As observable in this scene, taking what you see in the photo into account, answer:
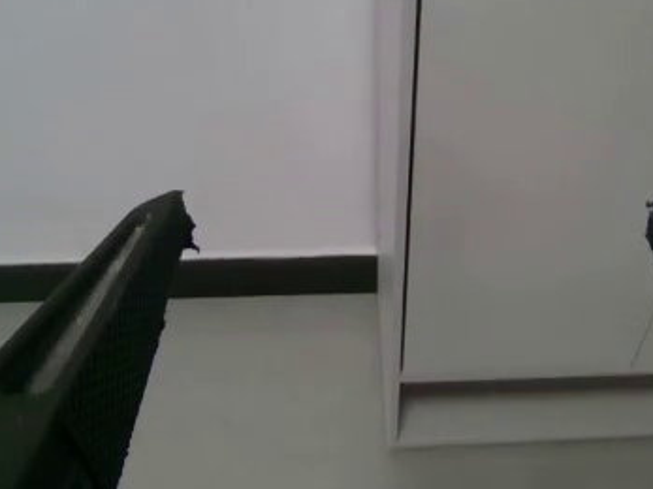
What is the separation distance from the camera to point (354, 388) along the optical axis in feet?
2.192

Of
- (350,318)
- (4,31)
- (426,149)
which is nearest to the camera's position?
(426,149)

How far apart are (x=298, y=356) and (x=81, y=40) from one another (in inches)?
15.44

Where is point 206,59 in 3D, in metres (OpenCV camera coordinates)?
(-0.116, -0.178, 0.593)

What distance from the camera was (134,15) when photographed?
0.569m

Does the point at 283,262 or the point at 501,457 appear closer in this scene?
the point at 501,457

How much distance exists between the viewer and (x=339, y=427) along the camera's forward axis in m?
0.636

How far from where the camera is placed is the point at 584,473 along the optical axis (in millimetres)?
588

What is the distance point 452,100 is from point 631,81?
0.110 meters

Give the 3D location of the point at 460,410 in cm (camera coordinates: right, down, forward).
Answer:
(13.7, 17.1, 62.2)

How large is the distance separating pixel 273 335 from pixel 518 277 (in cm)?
34.6

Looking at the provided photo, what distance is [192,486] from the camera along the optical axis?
60.2 cm

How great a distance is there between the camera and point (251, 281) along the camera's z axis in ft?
2.454

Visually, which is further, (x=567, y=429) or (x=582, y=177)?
(x=567, y=429)

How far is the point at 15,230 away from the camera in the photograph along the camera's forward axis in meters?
0.715

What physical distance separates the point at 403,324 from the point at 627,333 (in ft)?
0.639

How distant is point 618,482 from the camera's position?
57.9cm

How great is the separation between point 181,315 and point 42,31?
343 millimetres

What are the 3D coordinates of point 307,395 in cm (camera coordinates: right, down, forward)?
(-2.1, 16.3, 66.4)

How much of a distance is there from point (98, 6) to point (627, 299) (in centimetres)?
52.7

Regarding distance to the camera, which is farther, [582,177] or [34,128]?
[34,128]

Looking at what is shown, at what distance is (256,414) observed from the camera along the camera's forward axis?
653 millimetres

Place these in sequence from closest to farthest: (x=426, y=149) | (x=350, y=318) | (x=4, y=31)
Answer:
(x=426, y=149), (x=4, y=31), (x=350, y=318)
